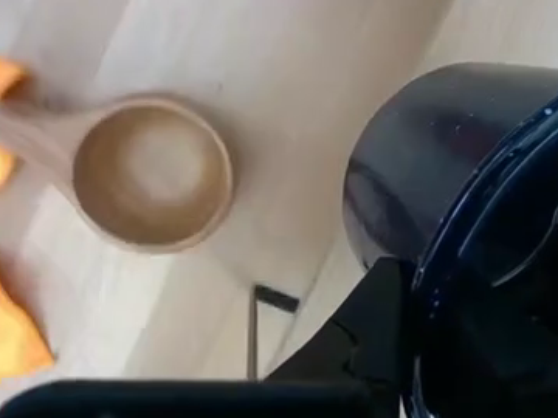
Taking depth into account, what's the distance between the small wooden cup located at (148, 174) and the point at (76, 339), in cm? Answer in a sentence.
Measured point to point, the small wooden cup located at (148, 174) and the point at (76, 339) are 14.2 centimetres apart.
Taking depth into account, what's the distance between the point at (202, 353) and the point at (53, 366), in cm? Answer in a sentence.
Measured point to point, the point at (202, 353) and the point at (53, 366) are 10.2 centimetres apart.
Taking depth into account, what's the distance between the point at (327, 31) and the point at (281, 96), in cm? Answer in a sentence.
Measured point to point, the point at (327, 31) and the point at (281, 96) are 5.6 centimetres apart.
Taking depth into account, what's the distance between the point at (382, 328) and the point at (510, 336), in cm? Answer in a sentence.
Measured point to point, the point at (382, 328) and the point at (510, 336) are 1.8 centimetres apart.
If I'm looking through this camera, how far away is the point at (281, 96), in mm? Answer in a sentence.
The camera is separated from the point at (281, 96) by 354 millimetres.
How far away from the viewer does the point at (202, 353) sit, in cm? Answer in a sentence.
The point at (202, 353) sits 39.2 centimetres from the camera.
